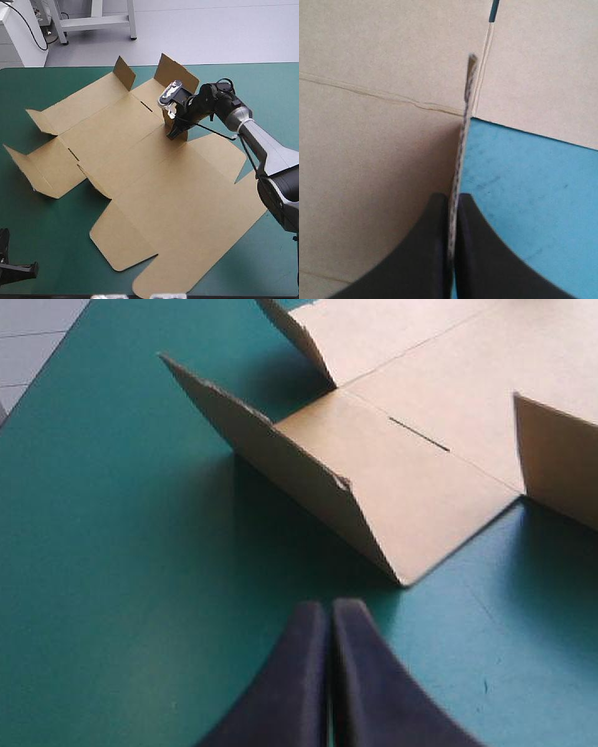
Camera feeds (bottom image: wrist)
the teal-green cover at (118,591) left-right relation to gripper - Left
the teal-green cover at (118,591) along-axis offset from the gripper tips - 8.4 in
